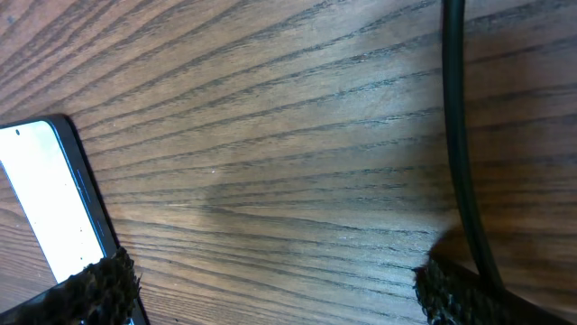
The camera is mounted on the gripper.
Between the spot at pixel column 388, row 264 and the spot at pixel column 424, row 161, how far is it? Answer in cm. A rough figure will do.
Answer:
4 cm
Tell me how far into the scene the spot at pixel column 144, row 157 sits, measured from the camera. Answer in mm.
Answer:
138 mm
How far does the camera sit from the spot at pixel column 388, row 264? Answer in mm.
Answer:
105 mm
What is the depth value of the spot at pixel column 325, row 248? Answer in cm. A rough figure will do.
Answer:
11 cm
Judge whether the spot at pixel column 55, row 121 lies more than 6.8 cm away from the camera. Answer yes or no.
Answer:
yes
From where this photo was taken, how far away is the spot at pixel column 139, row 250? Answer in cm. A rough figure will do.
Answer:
16 cm
